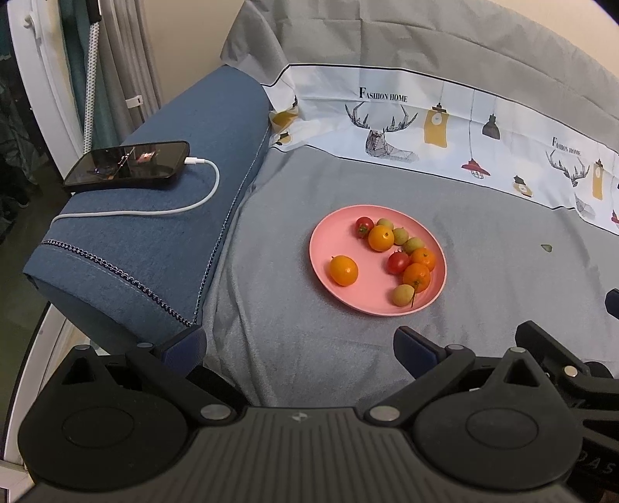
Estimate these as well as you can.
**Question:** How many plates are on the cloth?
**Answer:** There is one plate on the cloth.

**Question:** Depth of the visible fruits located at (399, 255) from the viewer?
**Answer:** 38.3 centimeters

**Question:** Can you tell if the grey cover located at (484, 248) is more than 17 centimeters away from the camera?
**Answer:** Yep

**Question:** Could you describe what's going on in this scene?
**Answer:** A robot gripper reaches over a surface draped in grey cloth, where a round plate holds small red, orange and green fruits. To the left, a black phone-like device with a white cable rests on a blue padded piece. A printed band with deer and hanging lamps runs along the back of the cloth.

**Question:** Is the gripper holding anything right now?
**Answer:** Nothing, it's empty.

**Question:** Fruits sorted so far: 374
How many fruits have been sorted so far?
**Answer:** So far, 374 fruits have been sorted.

